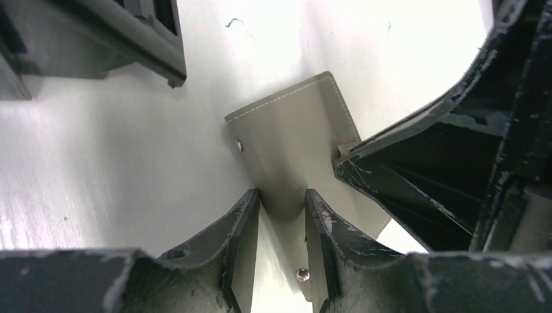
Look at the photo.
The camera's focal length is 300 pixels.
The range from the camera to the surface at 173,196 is 5.3 inches.
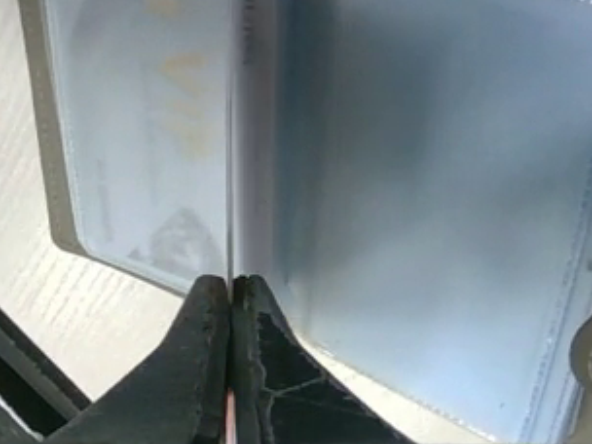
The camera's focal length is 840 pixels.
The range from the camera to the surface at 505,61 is 5.7 inches.
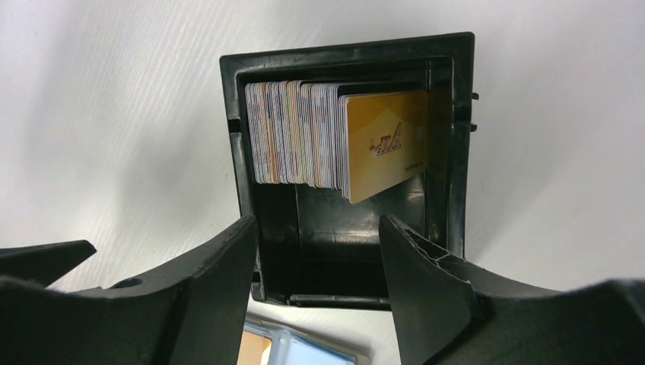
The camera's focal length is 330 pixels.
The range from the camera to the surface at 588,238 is 9.0 inches.
